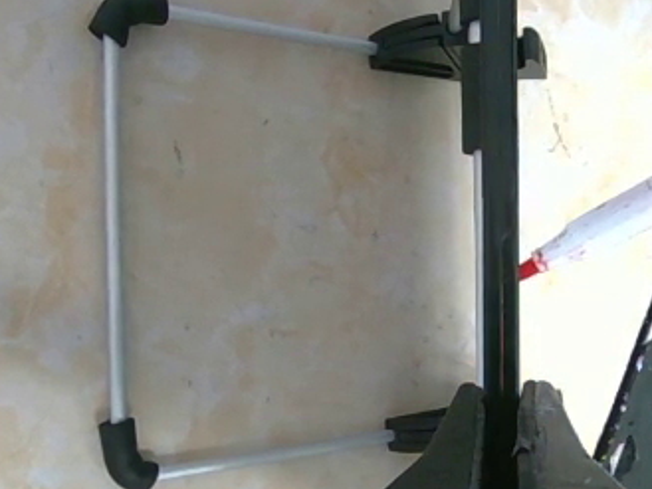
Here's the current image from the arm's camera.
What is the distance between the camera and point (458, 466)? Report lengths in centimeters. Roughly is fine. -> The camera is 10 cm from point (458, 466).
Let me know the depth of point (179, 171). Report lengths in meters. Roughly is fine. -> Close to 0.30 m.
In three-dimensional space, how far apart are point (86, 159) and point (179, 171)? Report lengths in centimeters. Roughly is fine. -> Around 3 cm, point to point.
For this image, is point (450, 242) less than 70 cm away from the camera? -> yes
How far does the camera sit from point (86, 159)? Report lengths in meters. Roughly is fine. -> Estimated at 0.29 m.
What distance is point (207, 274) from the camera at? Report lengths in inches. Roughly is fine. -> It's about 12 in away.
